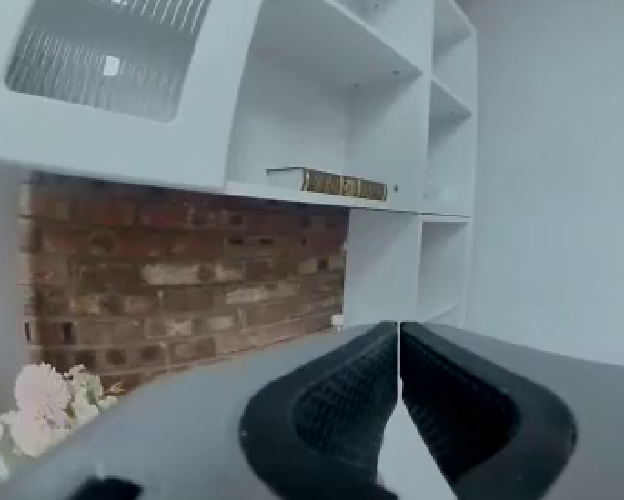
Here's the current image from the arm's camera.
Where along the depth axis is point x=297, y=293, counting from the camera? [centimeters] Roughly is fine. Approx. 79 centimeters.
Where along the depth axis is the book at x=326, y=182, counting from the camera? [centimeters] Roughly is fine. Approx. 49 centimeters.
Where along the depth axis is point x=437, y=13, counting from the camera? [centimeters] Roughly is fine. Approx. 56 centimeters.
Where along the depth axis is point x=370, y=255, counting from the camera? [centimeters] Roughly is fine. Approx. 68 centimeters.
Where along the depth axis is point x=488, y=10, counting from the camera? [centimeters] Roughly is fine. Approx. 79 centimeters.
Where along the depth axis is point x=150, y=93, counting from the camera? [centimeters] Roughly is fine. Approx. 26 centimeters.
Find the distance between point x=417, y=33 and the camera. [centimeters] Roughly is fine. Approx. 49 centimeters.
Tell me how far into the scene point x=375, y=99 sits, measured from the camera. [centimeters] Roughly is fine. Approx. 61 centimeters.
